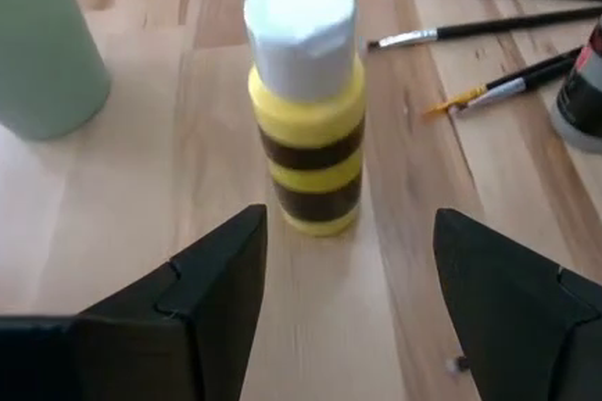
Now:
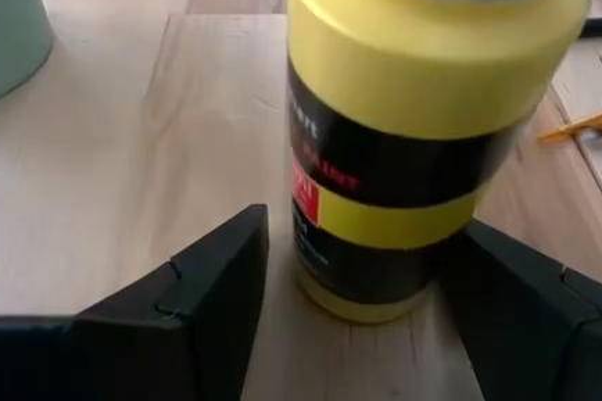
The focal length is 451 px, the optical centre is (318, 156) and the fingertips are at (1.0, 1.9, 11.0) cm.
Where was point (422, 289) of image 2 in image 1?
[352, 208]
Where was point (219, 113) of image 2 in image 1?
[222, 122]
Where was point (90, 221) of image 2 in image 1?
[154, 202]
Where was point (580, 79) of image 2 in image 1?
[459, 68]
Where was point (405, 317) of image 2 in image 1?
[347, 226]
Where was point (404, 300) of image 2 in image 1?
[341, 219]
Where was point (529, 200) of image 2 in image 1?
[413, 155]
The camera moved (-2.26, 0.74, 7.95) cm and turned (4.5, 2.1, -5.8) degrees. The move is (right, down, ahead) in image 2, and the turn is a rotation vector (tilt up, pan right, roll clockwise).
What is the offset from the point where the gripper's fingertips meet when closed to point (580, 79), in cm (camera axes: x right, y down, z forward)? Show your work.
Match in image 1: (459, 68)
Lens distortion: small
Corrected for the turn = (459, 68) rotated by (-4.5, -2.1, 5.8) degrees = (446, 118)
Parallax in x = 446 - 580 = -134 px
Pixels from centre = 446 - 318 = 128 px
Depth = (focal length * move right - pixels from centre * move ahead) / parallax = (451 * (-2.26) - 128 * 7.95) / (-134) = (-1019.26 - 1017.6) / (-134) = -2036.86 / (-134) = 15.2 cm
Right of the camera = (x - centre x) * depth / focal length = (580 - 318) * 15.2 / 451 = 8.8 cm
Down from the camera = (y - centre y) * depth / focal length = (79 - 156) * 15.2 / 451 = -2.6 cm
Offset = (right, down, depth) - fingertips = (8.8, -2.6, 15.2) - (1.0, 1.9, 11.0) = (7.8, -4.5, 4.2) cm
Between the fingers? no
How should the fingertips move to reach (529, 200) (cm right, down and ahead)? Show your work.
Match in image 1: (413, 155)
Lens distortion: small
Corrected for the turn = (413, 155) rotated by (-4.5, -2.1, 5.8) degrees = (394, 199)
Parallax in x = 394 - 529 = -135 px
Pixels from centre = 394 - 318 = 76 px
Depth = (focal length * move right - pixels from centre * move ahead) / parallax = (451 * (-2.26) - 76 * 7.95) / (-135) = (-1019.26 - 604.2) / (-135) = -1623.46 / (-135) = 12.0 cm
Right of the camera = (x - centre x) * depth / focal length = (529 - 318) * 12.0 / 451 = 5.6 cm
Down from the camera = (y - centre y) * depth / focal length = (200 - 156) * 12.0 / 451 = 1.2 cm
Offset = (right, down, depth) - fingertips = (5.6, 1.2, 12.0) - (1.0, 1.9, 11.0) = (4.6, -0.7, 1.0) cm
Between the fingers? maybe
